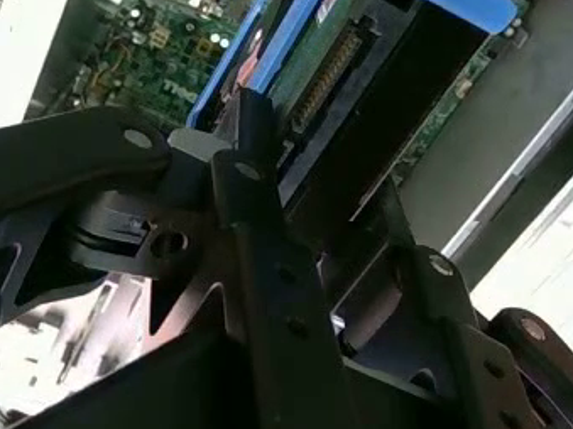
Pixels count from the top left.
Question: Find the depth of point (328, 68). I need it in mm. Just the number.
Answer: 130

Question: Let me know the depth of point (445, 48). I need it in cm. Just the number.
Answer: 12.0

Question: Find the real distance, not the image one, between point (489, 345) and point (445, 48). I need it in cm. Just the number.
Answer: 5.3

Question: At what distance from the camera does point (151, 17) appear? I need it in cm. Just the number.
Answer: 45.0

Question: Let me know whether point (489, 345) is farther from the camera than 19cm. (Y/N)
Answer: N

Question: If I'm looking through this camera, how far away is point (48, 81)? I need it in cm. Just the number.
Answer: 36.5

